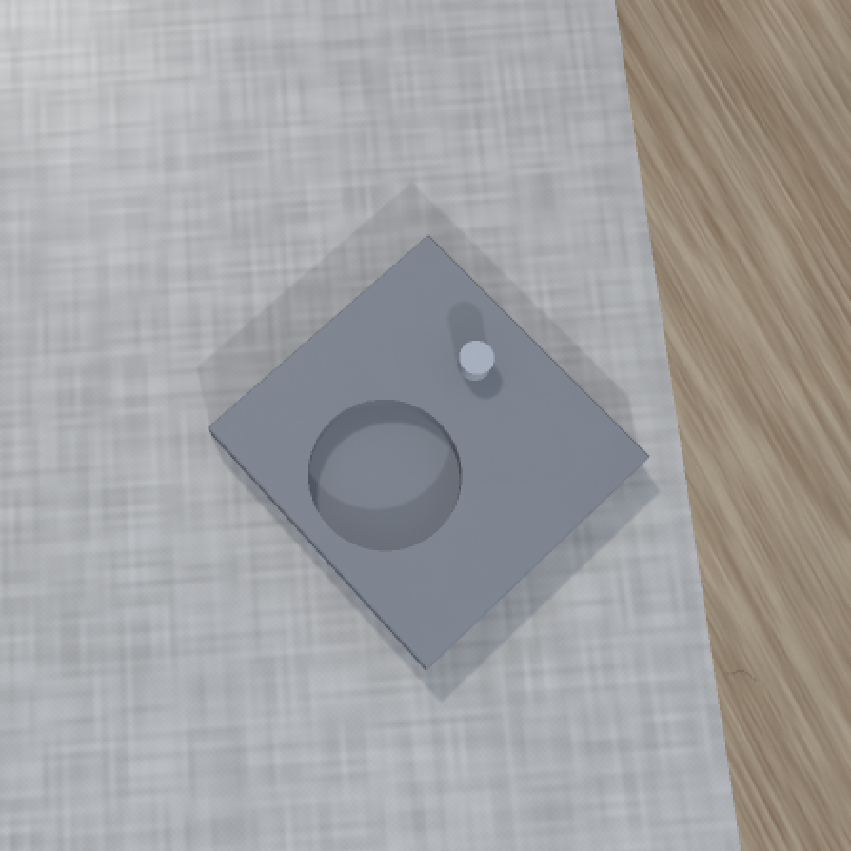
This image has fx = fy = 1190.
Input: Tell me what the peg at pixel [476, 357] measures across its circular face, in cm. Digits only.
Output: 1
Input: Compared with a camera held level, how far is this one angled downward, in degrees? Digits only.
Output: 77
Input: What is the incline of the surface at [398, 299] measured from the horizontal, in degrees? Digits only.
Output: 0
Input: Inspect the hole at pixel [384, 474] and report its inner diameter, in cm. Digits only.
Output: 5
